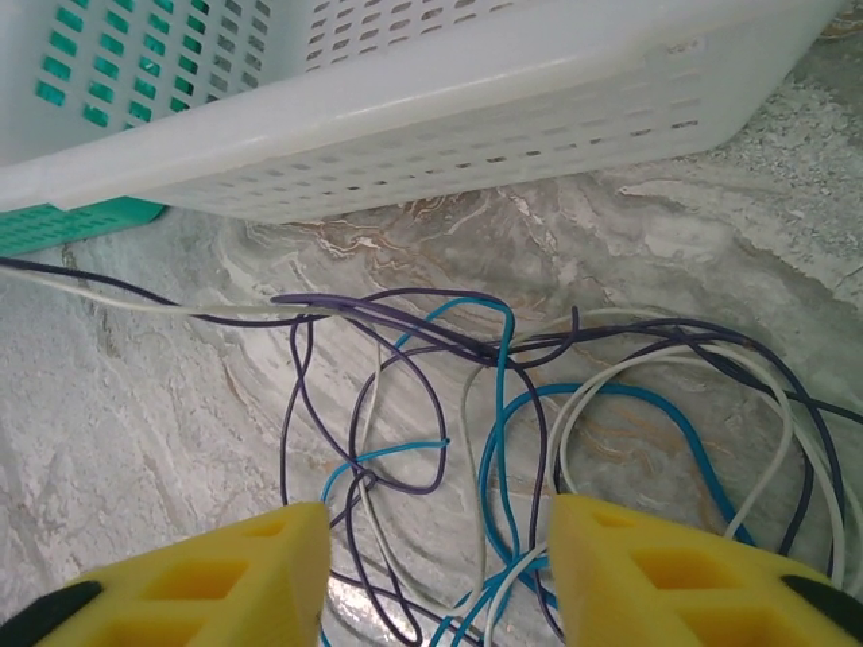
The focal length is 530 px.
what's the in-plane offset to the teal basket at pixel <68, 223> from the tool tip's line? left: 187 millimeters, up: 5 millimeters
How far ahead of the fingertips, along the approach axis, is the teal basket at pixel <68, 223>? 194 millimeters
